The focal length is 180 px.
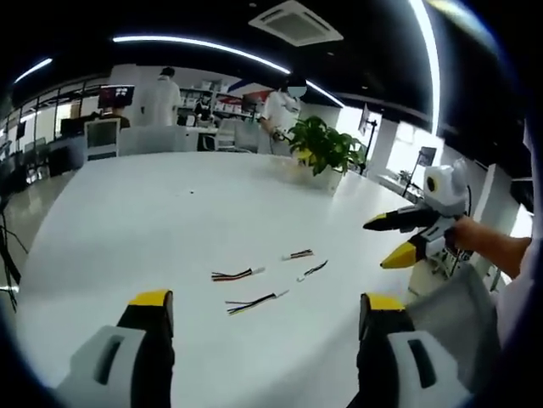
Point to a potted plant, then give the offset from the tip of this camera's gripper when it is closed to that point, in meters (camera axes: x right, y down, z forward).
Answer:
[327,153], offset (0.250, -0.300, 0.605)

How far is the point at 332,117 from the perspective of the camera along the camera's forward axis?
18.084 feet

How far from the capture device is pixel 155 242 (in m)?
0.285

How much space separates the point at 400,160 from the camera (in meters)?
3.968

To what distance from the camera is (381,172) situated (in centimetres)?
438.7

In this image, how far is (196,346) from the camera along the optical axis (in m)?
0.152

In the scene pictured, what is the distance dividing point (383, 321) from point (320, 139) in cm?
77.4

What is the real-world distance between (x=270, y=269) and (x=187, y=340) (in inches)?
7.39

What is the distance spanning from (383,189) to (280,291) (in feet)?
5.170

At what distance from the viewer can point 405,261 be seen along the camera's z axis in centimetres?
17.3

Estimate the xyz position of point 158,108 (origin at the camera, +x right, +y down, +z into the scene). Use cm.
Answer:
(-191.2, -173.9, 224.3)

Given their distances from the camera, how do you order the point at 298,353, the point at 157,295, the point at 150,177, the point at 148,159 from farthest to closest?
the point at 148,159, the point at 150,177, the point at 298,353, the point at 157,295

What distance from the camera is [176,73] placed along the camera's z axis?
3649 mm

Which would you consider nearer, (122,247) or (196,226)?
(122,247)

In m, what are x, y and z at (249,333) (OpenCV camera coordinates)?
(-0.026, 0.156, 0.188)

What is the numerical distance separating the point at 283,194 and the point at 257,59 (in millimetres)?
4937

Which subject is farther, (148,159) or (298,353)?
(148,159)

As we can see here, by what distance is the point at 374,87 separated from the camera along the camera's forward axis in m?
3.333
